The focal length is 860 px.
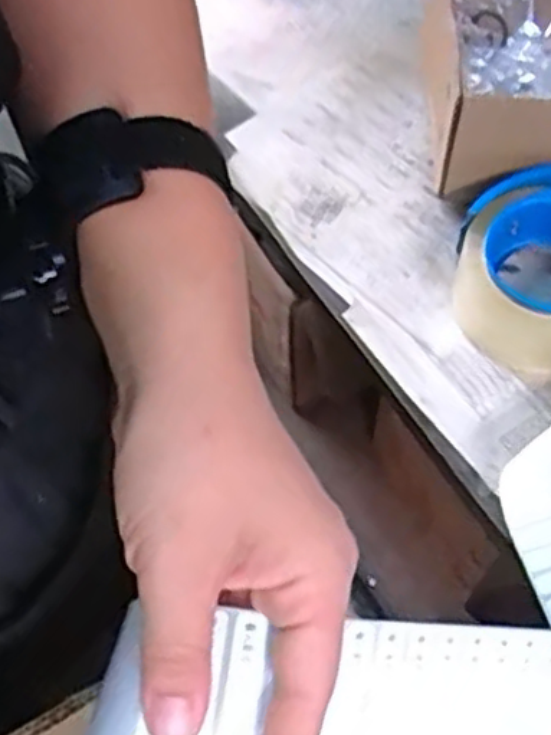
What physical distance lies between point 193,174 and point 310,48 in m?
0.398

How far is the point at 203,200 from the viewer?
288mm

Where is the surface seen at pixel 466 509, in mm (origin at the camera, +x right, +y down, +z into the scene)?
(110, 82, 484)

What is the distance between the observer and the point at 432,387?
1.676ft

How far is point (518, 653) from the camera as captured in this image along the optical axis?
318 mm

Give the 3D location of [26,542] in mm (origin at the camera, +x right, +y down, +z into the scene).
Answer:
(-114, 81, 405)

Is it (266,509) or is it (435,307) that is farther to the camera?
(435,307)

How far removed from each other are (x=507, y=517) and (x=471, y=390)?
8.1 cm

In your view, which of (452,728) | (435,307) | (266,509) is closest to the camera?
(266,509)

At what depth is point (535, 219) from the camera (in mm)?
516

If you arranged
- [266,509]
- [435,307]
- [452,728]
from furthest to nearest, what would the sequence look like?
[435,307] > [452,728] > [266,509]

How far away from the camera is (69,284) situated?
1.023 feet

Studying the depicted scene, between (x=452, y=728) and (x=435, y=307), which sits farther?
(x=435, y=307)

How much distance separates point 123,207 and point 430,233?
12.69 inches

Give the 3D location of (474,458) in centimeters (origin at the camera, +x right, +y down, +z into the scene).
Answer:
(11.5, 5.3, 48.9)

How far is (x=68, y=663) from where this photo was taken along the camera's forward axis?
424 mm

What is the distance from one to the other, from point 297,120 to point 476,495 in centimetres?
30.0

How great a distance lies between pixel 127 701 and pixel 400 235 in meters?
0.374

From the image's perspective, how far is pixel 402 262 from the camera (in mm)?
558

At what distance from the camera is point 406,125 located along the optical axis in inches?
24.02

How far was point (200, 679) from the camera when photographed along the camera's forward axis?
0.847 ft
